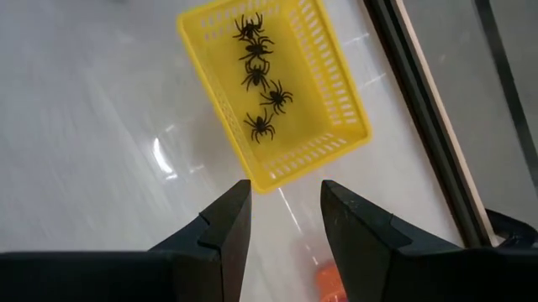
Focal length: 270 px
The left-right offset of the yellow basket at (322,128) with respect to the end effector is 1.8 in to the right.
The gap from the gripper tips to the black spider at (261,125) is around 6.6 in.
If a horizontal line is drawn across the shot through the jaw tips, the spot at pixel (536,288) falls below it.
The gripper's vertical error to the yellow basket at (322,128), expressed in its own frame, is 0.9 in down.
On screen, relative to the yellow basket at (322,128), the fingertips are lower.
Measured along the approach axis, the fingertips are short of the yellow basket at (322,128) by 6.9 in.
